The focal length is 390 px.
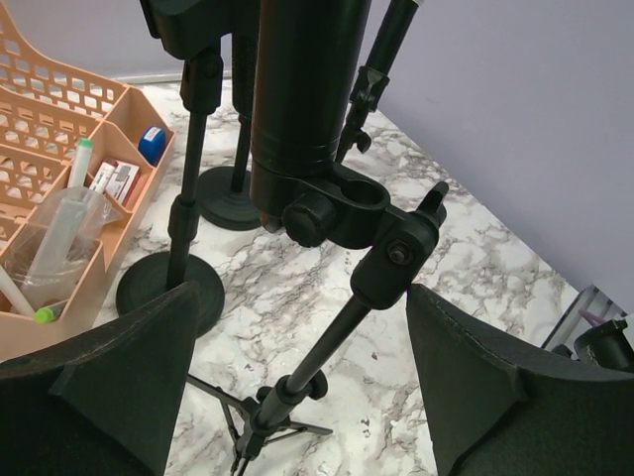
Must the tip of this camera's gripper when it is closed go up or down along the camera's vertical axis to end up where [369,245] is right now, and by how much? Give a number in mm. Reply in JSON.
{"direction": "up", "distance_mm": 18}

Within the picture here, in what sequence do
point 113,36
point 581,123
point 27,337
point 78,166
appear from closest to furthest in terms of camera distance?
point 27,337 < point 78,166 < point 113,36 < point 581,123

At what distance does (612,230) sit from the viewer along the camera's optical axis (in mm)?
661

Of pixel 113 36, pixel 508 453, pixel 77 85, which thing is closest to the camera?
pixel 508 453

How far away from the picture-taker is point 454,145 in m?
0.816

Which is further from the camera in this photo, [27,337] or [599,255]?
[599,255]

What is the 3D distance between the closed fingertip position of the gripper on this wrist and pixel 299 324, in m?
0.318

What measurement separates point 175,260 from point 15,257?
12.0 cm

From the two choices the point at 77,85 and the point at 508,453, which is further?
the point at 77,85

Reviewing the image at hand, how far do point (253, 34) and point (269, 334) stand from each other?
309 millimetres

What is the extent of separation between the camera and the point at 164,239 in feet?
1.526

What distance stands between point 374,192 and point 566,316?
655 mm

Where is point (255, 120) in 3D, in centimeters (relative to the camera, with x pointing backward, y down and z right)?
(-13.0, -4.1, -2.2)

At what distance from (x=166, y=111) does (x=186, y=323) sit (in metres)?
0.578

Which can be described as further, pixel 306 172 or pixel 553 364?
pixel 306 172

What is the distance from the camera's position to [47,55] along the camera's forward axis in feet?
1.820

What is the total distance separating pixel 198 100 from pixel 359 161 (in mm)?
508

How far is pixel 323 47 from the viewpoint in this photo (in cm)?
10.9

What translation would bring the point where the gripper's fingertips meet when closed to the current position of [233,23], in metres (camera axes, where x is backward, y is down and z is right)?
(-0.065, -0.141, -0.042)

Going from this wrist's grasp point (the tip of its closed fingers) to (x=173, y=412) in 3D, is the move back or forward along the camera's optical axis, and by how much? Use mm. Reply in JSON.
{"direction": "back", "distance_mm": 28}

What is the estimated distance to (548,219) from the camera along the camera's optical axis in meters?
0.729

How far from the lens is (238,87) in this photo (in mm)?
261

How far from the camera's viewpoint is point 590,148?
0.646 m

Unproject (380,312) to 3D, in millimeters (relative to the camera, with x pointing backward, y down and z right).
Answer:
(-511, 92, 80)

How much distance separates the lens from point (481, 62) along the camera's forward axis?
2.381 feet

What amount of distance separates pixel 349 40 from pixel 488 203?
77.1 centimetres

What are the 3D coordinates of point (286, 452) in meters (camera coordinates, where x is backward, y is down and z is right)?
(-0.363, 0.198, -0.032)
